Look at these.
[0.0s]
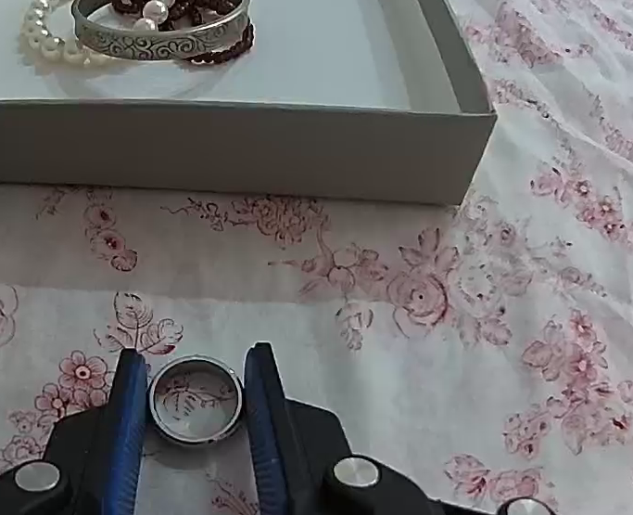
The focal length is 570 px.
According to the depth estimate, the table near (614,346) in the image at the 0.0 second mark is 148 mm from the camera.
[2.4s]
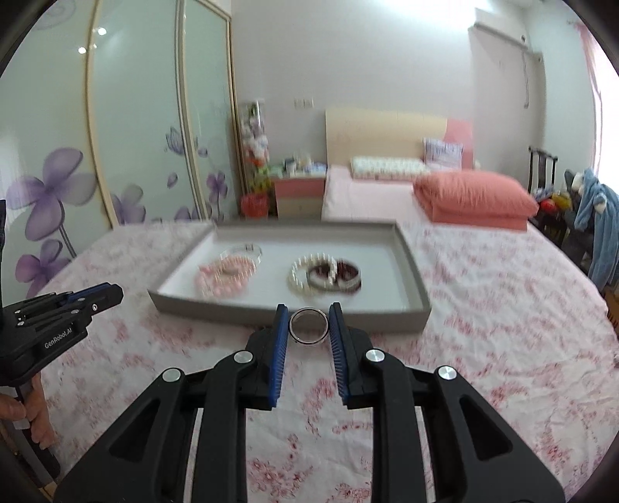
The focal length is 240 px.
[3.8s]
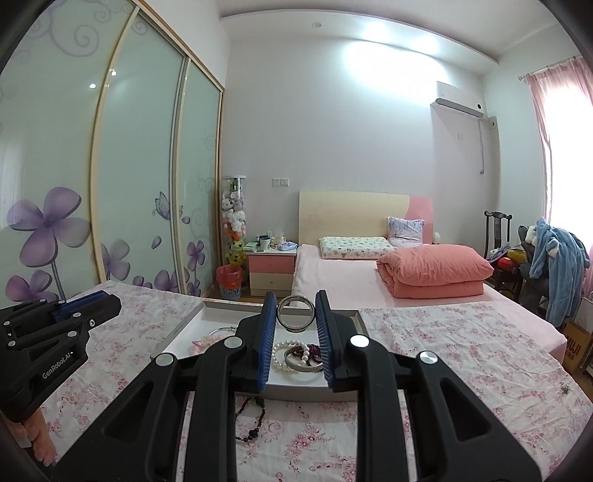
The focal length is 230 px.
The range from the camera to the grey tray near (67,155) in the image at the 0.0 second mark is 141 mm.
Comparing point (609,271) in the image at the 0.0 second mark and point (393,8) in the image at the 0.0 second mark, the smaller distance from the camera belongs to point (609,271) in the image at the 0.0 second mark.
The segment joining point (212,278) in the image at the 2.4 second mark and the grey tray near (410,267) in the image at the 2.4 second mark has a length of 264 mm.
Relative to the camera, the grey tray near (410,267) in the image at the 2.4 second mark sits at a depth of 285 mm.
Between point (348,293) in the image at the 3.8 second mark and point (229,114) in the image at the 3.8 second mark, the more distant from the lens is point (229,114) in the image at the 3.8 second mark.
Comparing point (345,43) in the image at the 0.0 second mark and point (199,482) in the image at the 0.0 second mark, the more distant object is point (345,43) in the image at the 0.0 second mark.
